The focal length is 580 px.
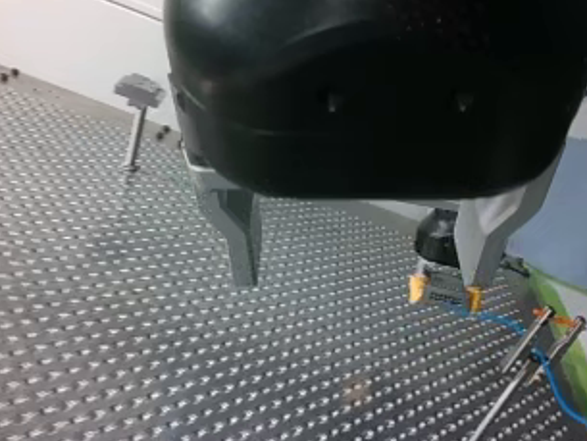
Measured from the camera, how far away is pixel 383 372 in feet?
1.78

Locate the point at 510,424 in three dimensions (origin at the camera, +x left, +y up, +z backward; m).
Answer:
(-0.205, -0.192, -0.538)

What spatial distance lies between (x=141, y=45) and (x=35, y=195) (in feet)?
2.45

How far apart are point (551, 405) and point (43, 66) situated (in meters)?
1.19

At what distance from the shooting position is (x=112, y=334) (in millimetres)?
472

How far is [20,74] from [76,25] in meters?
0.47

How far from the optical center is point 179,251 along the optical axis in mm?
600

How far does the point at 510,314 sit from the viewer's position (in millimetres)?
727

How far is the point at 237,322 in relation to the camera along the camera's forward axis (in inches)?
21.04

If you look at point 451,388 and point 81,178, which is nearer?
point 451,388

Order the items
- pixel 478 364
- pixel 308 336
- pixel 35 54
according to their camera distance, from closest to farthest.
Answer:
pixel 308 336, pixel 478 364, pixel 35 54

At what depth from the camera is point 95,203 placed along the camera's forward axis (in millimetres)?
624

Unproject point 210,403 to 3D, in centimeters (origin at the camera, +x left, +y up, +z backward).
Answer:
(6.3, -13.9, -44.2)

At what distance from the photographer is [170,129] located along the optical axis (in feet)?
2.78

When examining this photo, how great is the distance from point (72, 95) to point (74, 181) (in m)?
0.24

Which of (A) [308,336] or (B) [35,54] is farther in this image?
(B) [35,54]

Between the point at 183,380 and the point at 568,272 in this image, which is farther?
the point at 568,272

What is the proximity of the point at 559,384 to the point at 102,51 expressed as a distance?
108.6 cm

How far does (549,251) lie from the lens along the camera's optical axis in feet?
3.13

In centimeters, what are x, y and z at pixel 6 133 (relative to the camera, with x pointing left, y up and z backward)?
(32.2, 9.7, -68.0)

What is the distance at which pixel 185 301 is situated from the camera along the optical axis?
0.54 m

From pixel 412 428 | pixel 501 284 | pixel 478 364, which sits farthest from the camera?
pixel 501 284

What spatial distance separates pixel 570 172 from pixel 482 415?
777 mm
